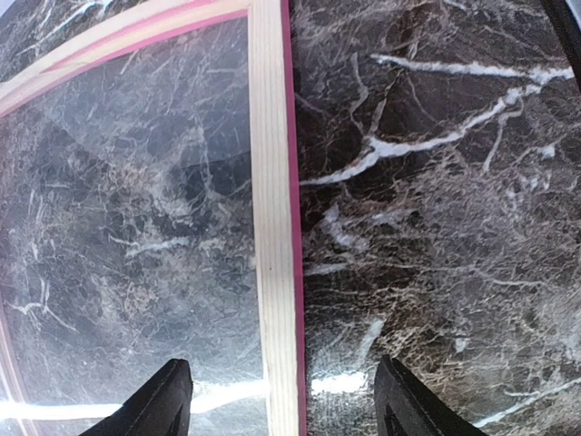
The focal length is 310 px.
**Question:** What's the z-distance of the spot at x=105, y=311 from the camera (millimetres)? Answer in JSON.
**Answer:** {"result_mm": 181}

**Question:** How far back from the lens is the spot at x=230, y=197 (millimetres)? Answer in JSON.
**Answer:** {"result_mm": 154}

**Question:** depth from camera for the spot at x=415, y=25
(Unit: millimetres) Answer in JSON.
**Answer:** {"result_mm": 126}

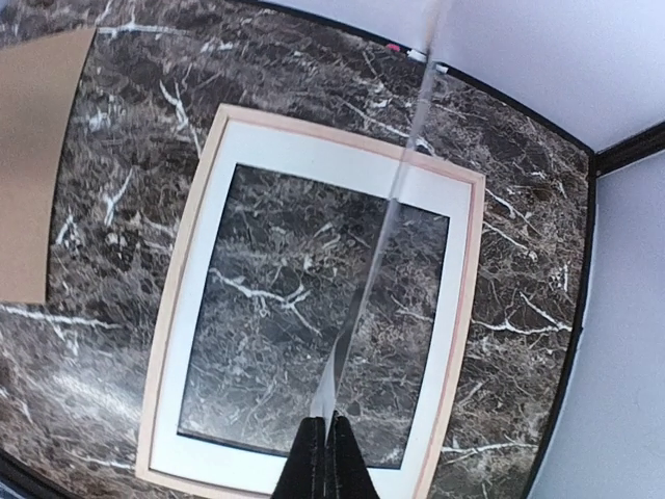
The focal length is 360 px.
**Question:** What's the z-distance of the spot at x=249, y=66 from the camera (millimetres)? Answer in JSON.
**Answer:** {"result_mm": 406}

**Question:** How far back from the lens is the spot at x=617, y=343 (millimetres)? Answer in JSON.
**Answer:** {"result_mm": 371}

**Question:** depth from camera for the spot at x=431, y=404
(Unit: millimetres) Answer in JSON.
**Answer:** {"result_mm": 367}

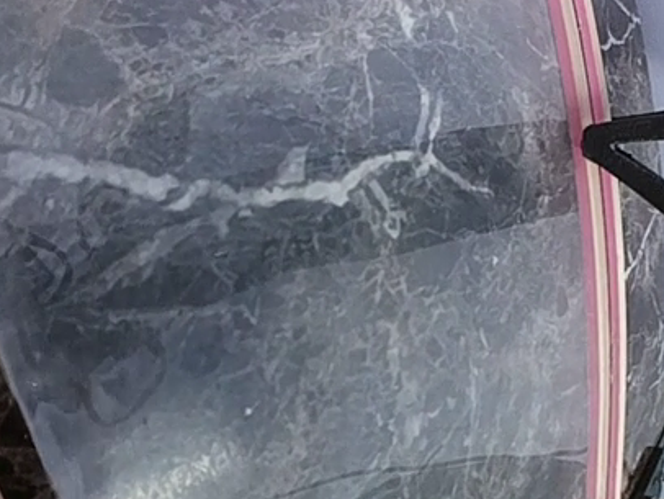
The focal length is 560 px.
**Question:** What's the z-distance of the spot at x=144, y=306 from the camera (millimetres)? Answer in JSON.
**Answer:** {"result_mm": 114}

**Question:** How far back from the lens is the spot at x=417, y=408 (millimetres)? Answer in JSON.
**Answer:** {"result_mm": 183}

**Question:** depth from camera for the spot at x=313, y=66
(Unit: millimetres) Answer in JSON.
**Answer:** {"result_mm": 148}

